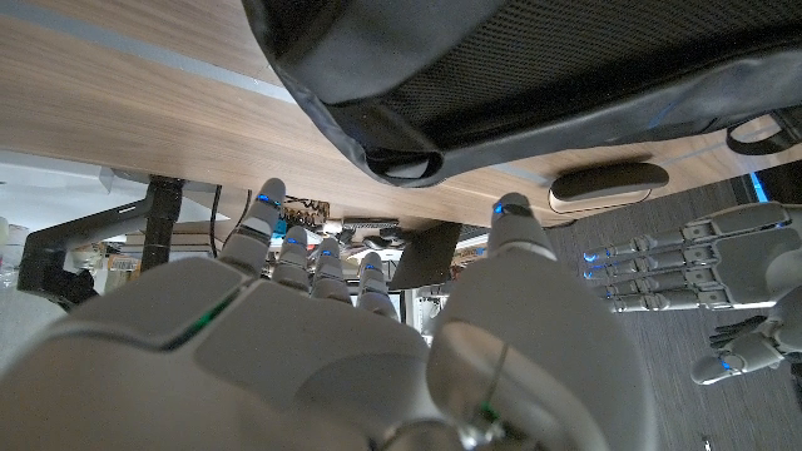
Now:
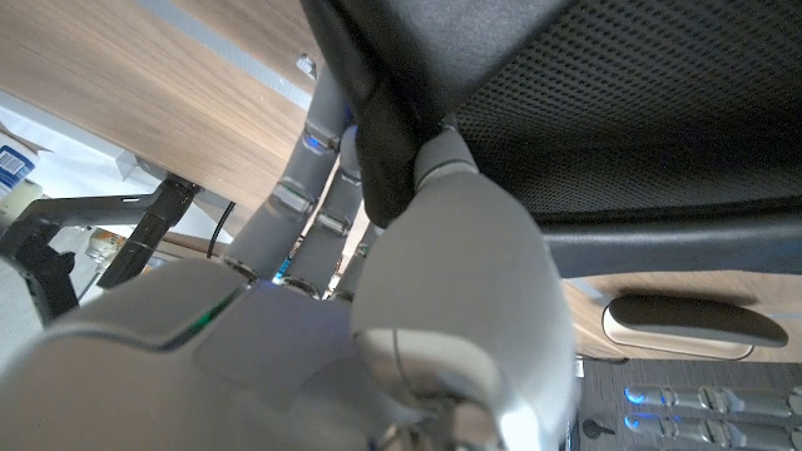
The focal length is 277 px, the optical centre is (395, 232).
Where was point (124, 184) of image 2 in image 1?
[112, 196]
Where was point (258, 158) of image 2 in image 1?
[241, 145]
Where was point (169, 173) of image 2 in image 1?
[151, 175]
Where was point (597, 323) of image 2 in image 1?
[546, 201]
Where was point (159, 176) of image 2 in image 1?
[142, 180]
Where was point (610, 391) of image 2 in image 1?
[572, 247]
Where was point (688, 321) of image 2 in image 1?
[604, 184]
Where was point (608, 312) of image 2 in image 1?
[551, 192]
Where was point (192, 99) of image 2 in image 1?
[172, 112]
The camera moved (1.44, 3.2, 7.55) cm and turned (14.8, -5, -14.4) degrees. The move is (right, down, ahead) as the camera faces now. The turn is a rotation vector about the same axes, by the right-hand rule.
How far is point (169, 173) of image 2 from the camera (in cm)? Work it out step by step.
In image 1: (151, 175)
Lens distortion: small
Without the rotation = (151, 175) rotated by (-14.8, 5, 14.4) degrees = (210, 198)
Parallax in x = 210 - 169 = 41 px
Pixels from centre = 210 - 395 = -185 px
Depth = (focal length * move right - pixels from centre * move ahead) / parallax = (277 * 1.44 - (-185) * 7.55) / 41 = (398.88 - (-1396.75)) / 41 = 1795.63 / 41 = 43.8 cm
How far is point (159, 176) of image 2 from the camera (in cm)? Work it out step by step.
In image 1: (142, 180)
Lens distortion: small
Without the rotation = (142, 180) rotated by (-14.8, 5, 14.4) degrees = (201, 201)
Parallax in x = 201 - 159 = 42 px
Pixels from centre = 201 - 395 = -194 px
Depth = (focal length * move right - pixels from centre * move ahead) / parallax = (277 * 1.44 - (-194) * 7.55) / 42 = (398.88 - (-1464.7)) / 42 = 1863.58 / 42 = 44.4 cm
